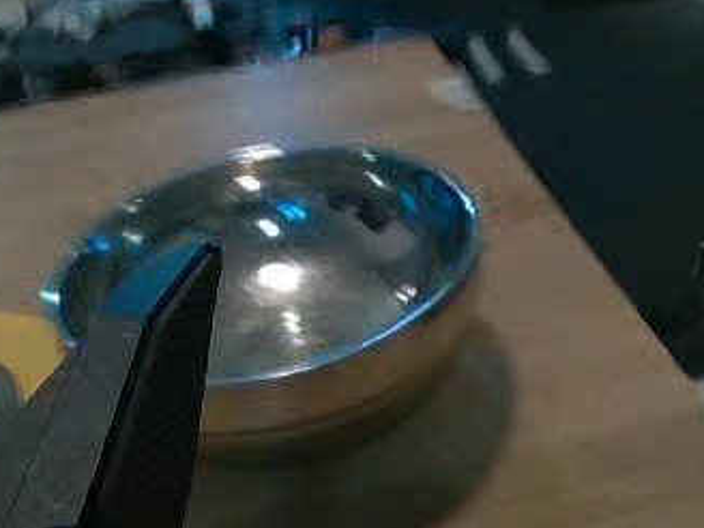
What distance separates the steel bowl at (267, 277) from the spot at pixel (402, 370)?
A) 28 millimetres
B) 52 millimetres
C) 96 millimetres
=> C)
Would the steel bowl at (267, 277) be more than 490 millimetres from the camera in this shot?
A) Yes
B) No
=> B)
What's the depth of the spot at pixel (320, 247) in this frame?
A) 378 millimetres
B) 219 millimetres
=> A)
